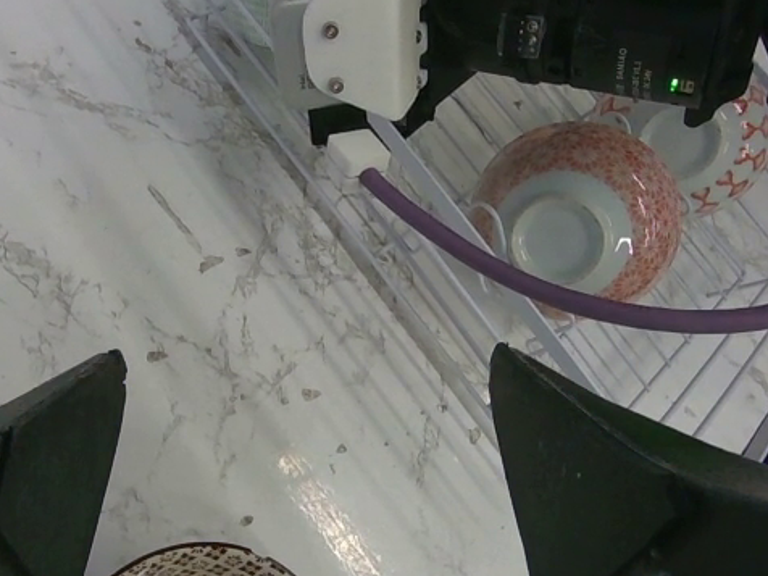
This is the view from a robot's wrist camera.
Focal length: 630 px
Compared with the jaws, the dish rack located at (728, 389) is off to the right.
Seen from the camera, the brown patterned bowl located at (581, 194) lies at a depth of 0.317 m.
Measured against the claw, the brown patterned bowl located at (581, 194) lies right.
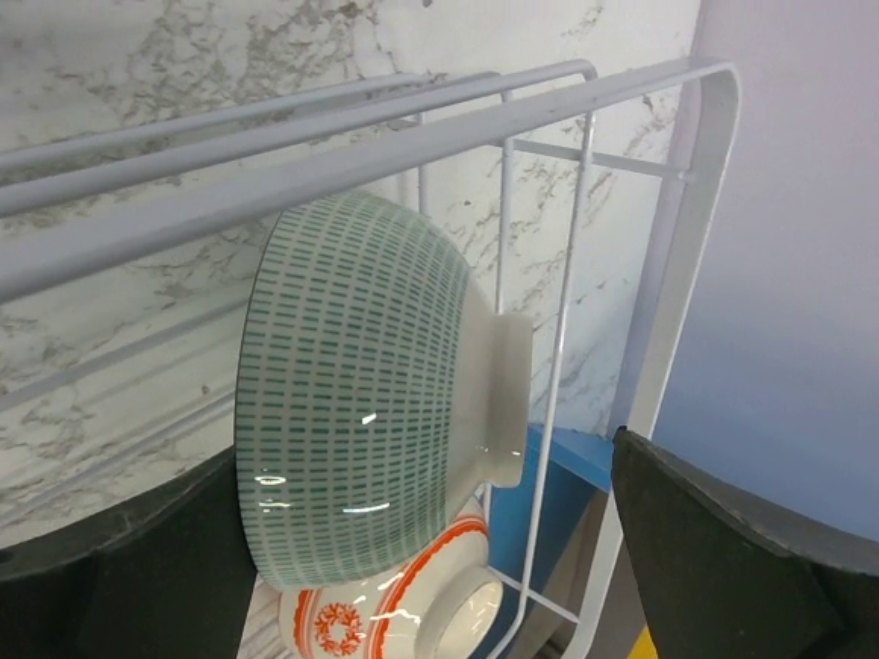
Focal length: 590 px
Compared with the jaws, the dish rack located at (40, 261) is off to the left.
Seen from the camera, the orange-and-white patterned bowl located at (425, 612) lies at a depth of 0.239 m.
